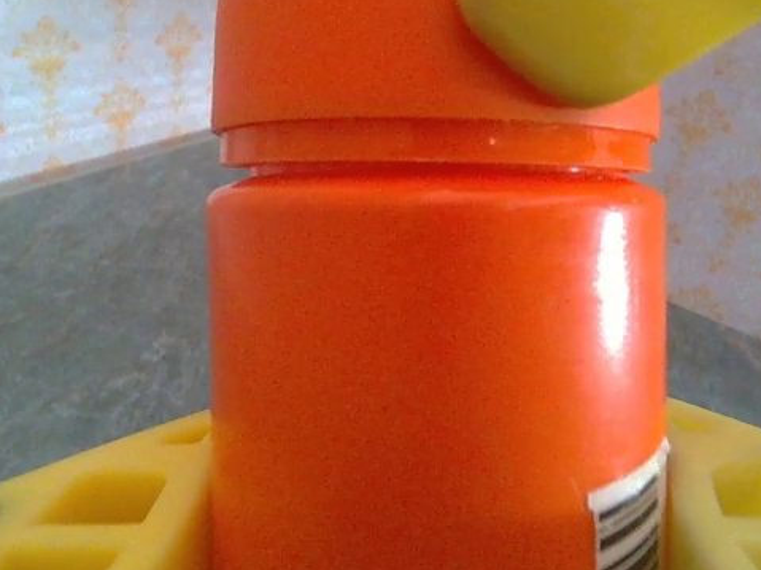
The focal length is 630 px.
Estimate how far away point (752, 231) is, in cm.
60.4
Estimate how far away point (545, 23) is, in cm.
5.3
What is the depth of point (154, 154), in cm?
61.3
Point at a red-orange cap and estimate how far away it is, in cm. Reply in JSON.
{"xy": [337, 32], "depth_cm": 5.3}
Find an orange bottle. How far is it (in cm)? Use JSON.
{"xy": [436, 250], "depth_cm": 5.1}
